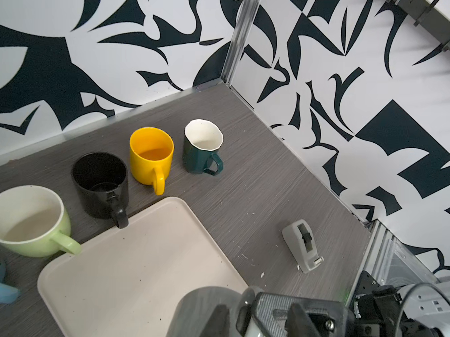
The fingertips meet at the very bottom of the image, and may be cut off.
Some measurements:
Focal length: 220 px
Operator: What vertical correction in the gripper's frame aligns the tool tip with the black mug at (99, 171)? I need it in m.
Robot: Down: 0.072 metres
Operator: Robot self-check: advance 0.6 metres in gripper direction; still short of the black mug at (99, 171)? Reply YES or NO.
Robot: NO
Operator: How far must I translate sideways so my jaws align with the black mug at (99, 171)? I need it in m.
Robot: Left: 0.291 metres
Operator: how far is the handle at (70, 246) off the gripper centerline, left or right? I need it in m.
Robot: Left: 0.269 metres
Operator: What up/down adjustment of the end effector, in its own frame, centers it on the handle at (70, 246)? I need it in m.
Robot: Down: 0.129 metres
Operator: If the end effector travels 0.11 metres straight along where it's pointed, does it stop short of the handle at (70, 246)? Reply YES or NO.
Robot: YES
